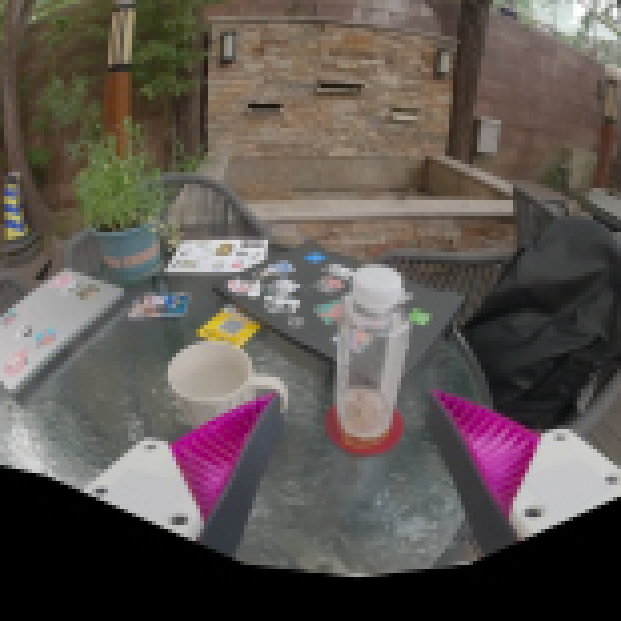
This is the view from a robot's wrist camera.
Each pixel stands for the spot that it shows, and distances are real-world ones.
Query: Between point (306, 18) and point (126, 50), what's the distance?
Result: The segment joining point (306, 18) and point (126, 50) has a length of 1.73 meters.
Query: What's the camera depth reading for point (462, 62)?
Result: Point (462, 62) sits 2.65 meters from the camera.
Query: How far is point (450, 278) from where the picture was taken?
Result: Judging by eye, point (450, 278) is 1.04 meters from the camera.
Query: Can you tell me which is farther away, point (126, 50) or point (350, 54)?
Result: Between point (126, 50) and point (350, 54), the one lying at greater depth is point (350, 54).
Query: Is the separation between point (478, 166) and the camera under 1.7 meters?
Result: no
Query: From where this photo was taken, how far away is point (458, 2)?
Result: Measured from the camera, point (458, 2) is 2.33 meters away.
